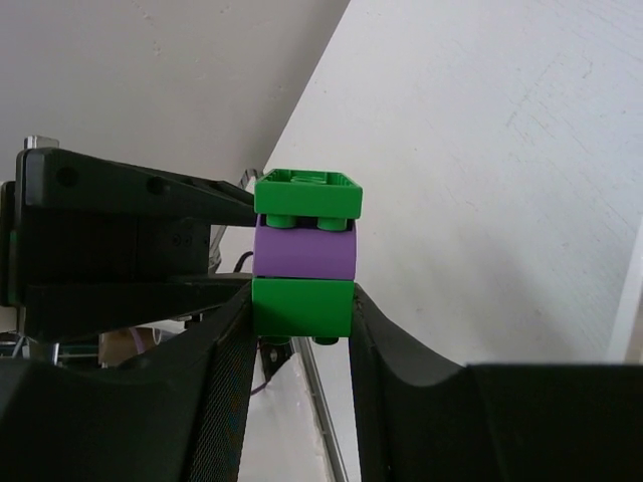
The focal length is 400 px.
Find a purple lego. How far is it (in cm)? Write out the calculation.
Pixel: (295, 251)
Edges: (254, 245), (356, 252)
Span in the image = sqrt((356 - 254)^2 + (252 - 245)^2) = 102 px
Physical span: about 3.2 cm
Distance = focal length * physical span / span in the image = 400 * 3.2 / 102 = 12.5 cm
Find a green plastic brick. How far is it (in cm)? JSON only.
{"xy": [288, 306], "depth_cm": 12.4}
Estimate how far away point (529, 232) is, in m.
0.309
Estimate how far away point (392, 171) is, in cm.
45.7
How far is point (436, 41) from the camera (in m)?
0.420
